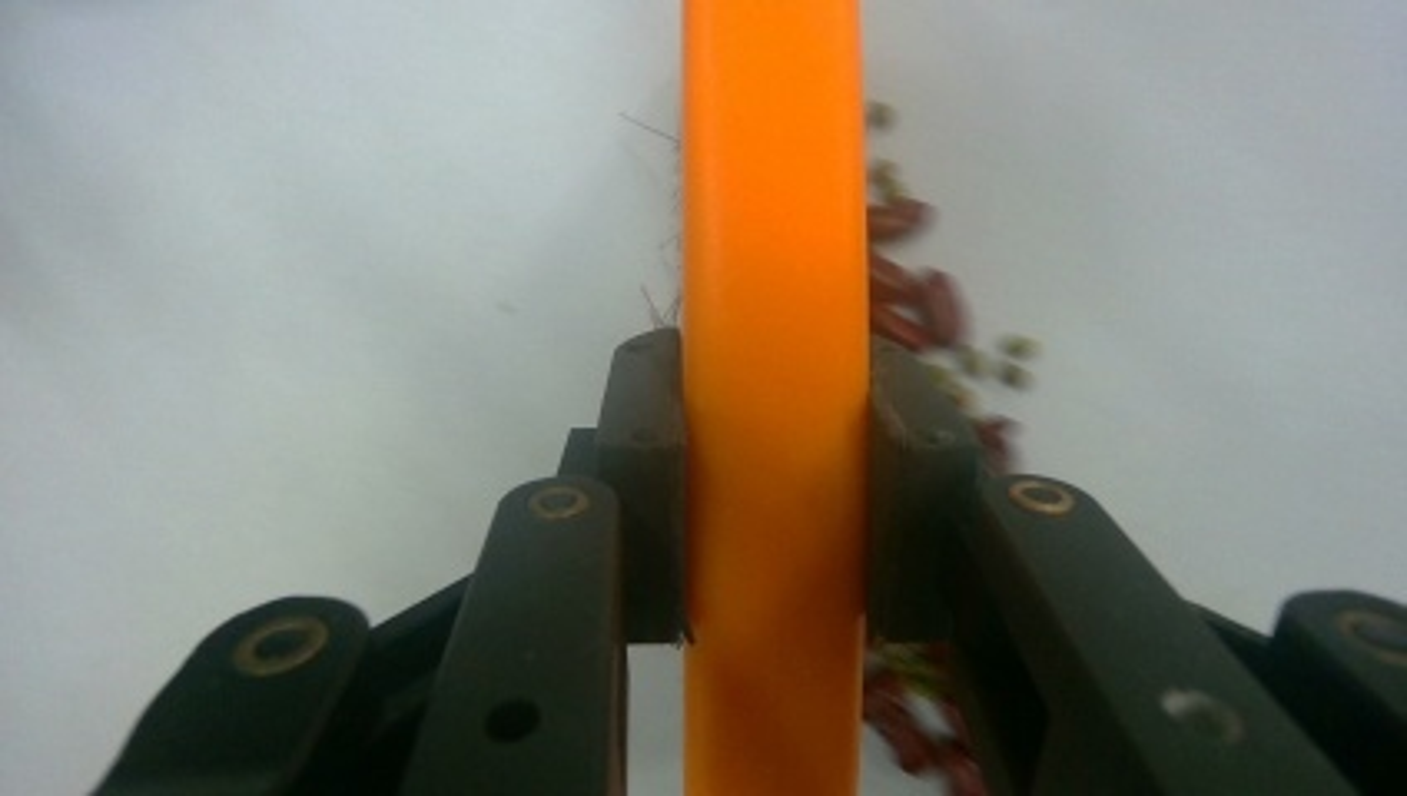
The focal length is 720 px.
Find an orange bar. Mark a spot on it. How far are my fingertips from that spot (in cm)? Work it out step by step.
Where the fingertips would meet: at (758, 453), depth ~ 11.2 cm
Orange bar: at (774, 124), depth ~ 7.7 cm
Ahead = object depth - fingertip depth = 7.7 - 11.2 = -3.5 cm
Right of the fingertips ~ -0.1 cm
Down from the fingertips ~ -3.8 cm
Distance = sqrt(ahead**2 + right**2 + down**2) = sqrt((-3.5)**2 + (-0.1)**2 + (-3.8)**2) = 5.2 cm
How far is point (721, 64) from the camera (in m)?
0.08
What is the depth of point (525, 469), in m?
0.16
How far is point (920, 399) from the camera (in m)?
0.08
